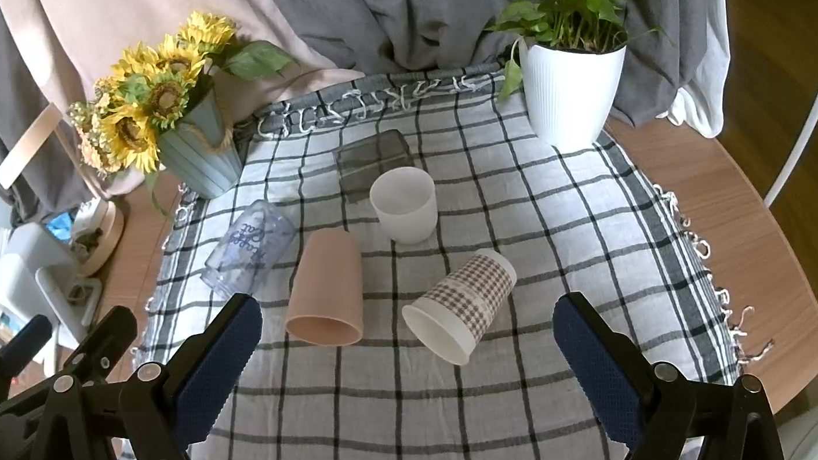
To head to the checked cloth seen at column 546, row 213, should the checked paper cup seen at column 462, row 305 move down or up in the image?
Answer: up
Should the sunflower pot seen at column 202, row 155 go left or right if it is to be horizontally centred in this photo?
Answer: right
For the pink cup seen at column 327, row 291 to reach the green plant seen at column 573, row 97, which vertical direction in the image does it need to move?
Answer: up
Taking the sunflower pot seen at column 202, row 155 as reference, does the checked cloth seen at column 546, row 213 lie to the right or left of it in the picture?
Answer: right
which way does the pink cup seen at column 327, row 291 need to move to get to the green plant seen at column 573, row 97? left or right?
Answer: right
